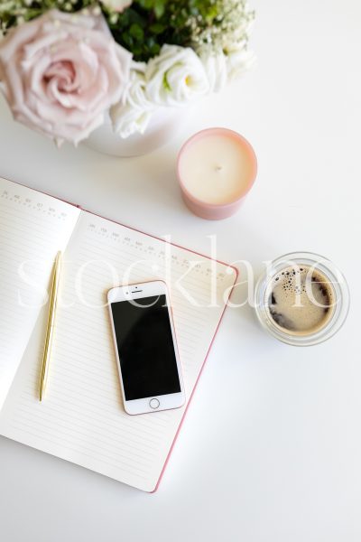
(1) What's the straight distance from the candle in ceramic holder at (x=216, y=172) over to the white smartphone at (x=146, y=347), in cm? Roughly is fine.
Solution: Around 19 cm.
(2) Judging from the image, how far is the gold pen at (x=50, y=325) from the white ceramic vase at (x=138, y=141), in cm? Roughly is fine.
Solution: Around 20 cm.
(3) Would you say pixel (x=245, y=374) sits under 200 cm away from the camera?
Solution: Yep.
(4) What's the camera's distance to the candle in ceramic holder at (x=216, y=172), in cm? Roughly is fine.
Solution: Around 85 cm.
